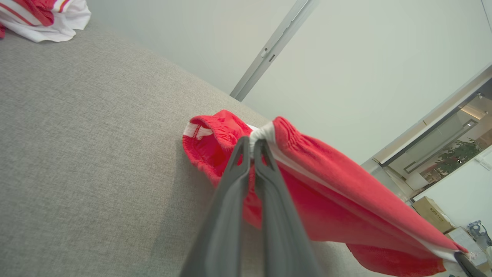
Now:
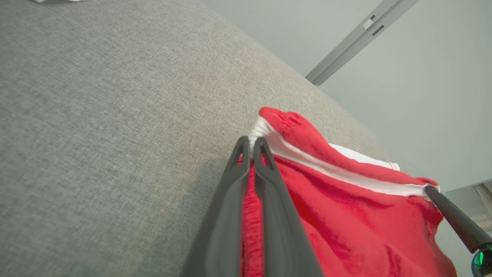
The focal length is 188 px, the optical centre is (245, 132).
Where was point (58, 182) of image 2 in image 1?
[78, 126]
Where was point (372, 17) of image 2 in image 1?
[265, 49]
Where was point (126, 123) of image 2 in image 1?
[107, 104]
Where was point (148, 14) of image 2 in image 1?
[104, 49]
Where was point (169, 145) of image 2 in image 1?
[133, 115]
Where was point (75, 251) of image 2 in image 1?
[93, 153]
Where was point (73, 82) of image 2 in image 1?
[72, 84]
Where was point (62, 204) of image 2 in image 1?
[82, 135]
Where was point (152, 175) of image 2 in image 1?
[126, 127]
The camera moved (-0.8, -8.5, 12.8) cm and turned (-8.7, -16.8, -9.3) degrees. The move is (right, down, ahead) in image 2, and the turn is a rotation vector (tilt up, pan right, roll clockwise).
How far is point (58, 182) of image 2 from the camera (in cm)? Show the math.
In image 1: (78, 126)
Lens distortion: too large to triangulate
Estimated depth ≈ 9.3 cm
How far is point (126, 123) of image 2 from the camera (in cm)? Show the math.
In image 1: (107, 104)
Lens distortion: small
Corrected for the turn = (107, 104) rotated by (8.7, 16.8, 9.3) degrees = (182, 64)
Parallax in y = 64 - 123 = -59 px
Pixels from centre = 64 - 132 = -68 px
Depth = (focal length * move down - pixels from centre * move ahead) / parallax = (188 * (-8.5) - (-68) * 12.8) / (-59) = (-1598 - (-870.4)) / (-59) = -727.6 / (-59) = 12.3 cm
